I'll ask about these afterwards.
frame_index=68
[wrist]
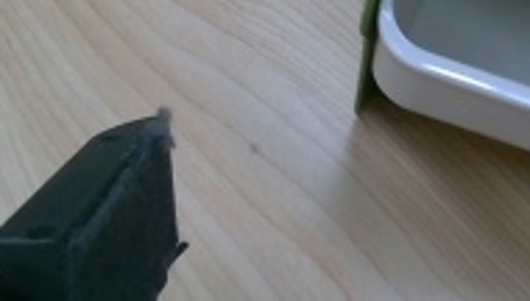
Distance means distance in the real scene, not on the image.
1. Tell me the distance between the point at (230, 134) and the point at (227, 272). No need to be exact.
2 inches
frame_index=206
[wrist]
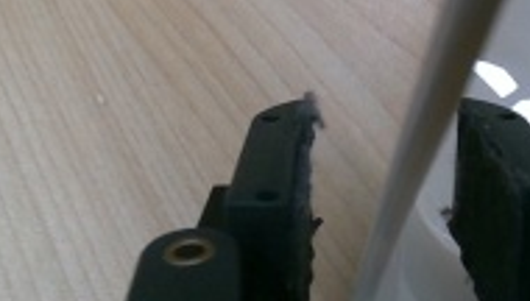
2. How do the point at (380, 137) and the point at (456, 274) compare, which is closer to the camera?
The point at (456, 274)
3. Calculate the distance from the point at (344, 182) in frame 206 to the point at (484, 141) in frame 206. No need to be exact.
2 inches
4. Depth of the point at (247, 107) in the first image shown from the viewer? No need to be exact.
9 inches
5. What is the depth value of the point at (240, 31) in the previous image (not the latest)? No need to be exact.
9 inches
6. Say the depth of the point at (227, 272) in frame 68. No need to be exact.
7 inches
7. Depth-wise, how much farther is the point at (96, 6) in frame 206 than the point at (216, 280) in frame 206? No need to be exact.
3 inches
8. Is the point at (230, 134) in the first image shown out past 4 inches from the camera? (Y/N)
Y
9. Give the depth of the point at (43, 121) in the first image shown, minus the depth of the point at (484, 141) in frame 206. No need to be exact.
5 inches
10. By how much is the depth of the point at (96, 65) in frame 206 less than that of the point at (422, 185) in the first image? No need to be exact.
2 inches
